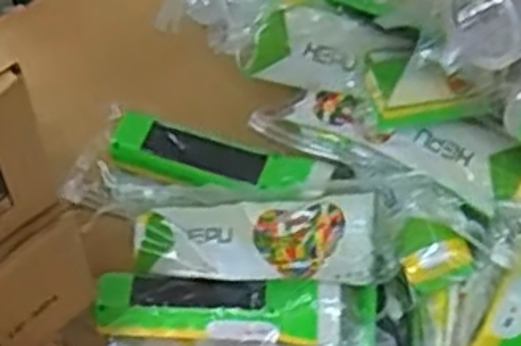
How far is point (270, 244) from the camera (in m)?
0.615
